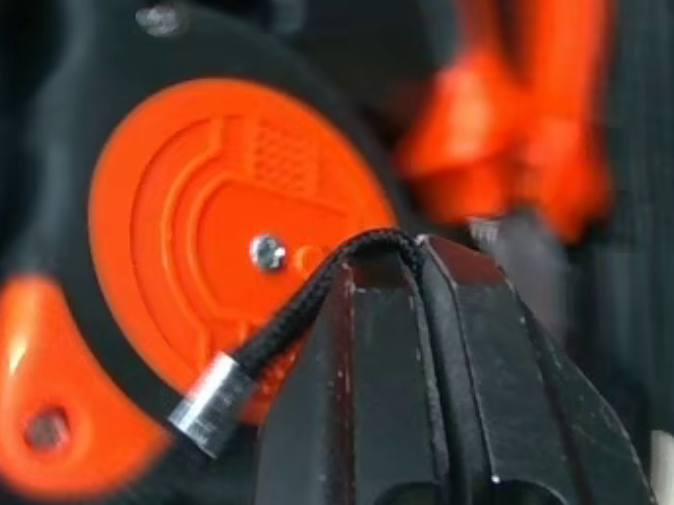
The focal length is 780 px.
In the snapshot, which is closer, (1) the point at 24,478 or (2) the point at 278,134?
(1) the point at 24,478

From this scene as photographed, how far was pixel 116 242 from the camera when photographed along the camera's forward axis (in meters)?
0.090

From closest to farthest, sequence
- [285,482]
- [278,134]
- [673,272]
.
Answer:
[285,482] → [278,134] → [673,272]

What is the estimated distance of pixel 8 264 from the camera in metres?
0.088

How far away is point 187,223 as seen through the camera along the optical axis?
95 mm

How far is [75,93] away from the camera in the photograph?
0.304 ft

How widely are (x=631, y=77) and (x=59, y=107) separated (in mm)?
123

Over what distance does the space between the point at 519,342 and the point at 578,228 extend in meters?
0.101

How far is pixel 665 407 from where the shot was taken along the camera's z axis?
0.504 feet

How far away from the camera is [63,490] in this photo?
8.4 cm

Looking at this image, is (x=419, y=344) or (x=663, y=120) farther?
(x=663, y=120)

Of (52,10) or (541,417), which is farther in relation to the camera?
(52,10)

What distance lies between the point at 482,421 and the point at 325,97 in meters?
0.067

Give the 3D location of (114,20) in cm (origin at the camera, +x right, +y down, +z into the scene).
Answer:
(-2.8, -3.0, 9.8)

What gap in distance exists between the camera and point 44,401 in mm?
83

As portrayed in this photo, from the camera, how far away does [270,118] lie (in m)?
0.107

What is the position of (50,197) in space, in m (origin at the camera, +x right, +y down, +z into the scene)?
(-0.033, -0.006, 0.090)

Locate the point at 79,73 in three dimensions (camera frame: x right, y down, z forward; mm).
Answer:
(-31, -22, 94)

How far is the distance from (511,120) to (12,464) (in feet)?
0.369

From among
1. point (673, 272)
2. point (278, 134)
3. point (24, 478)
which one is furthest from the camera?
point (673, 272)

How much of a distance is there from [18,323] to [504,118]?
0.104m

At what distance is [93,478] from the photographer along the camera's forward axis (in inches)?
3.33

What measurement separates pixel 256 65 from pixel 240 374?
4.6 cm
